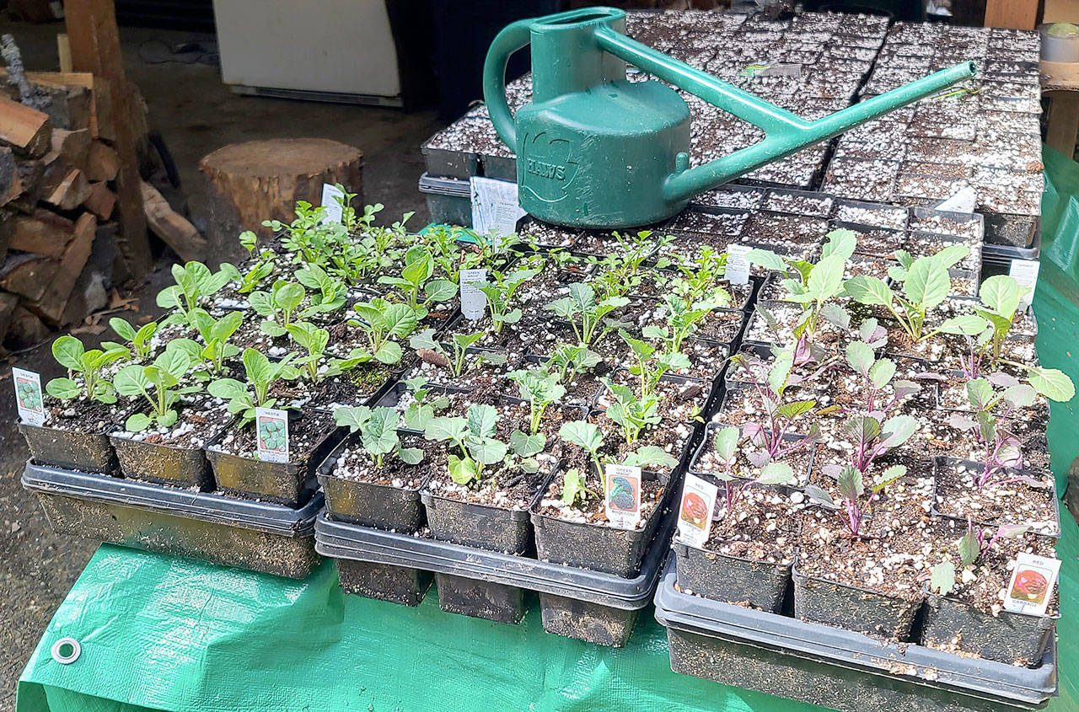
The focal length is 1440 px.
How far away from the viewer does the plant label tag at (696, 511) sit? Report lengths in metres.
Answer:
1.075 metres
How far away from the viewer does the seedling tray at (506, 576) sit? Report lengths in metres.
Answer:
1.138 metres
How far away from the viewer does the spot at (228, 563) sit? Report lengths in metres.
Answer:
1.263 metres
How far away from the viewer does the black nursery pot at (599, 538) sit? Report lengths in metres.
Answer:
1.108 metres
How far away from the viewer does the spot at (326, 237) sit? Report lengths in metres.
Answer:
1.566 metres
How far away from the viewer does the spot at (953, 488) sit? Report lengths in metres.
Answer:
1.132 metres
